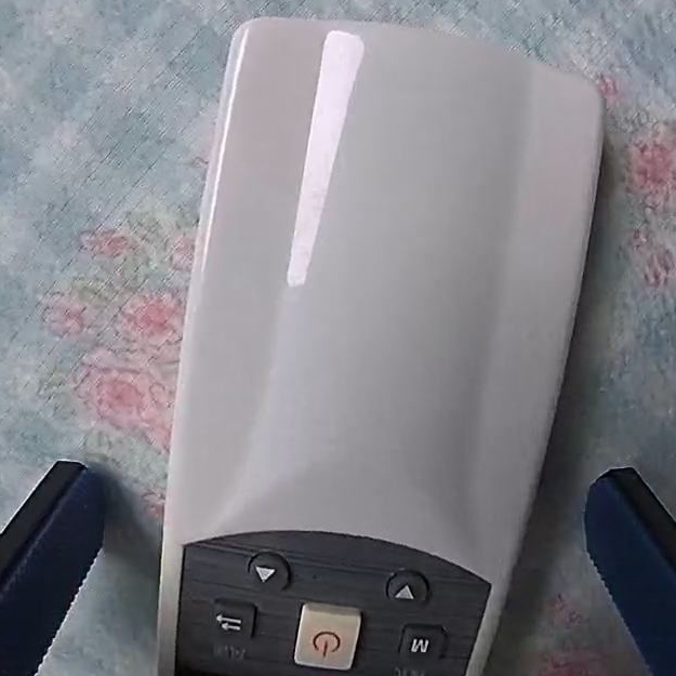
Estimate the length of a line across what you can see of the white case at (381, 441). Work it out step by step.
Real size ≈ 4.6 cm
Opposite edges: (175, 407), (539, 468)
Apparent size = √((539 - 175)² + (468 - 407)²) = 369 px
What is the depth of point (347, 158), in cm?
7.5
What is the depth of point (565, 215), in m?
0.077
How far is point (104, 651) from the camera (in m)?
0.098
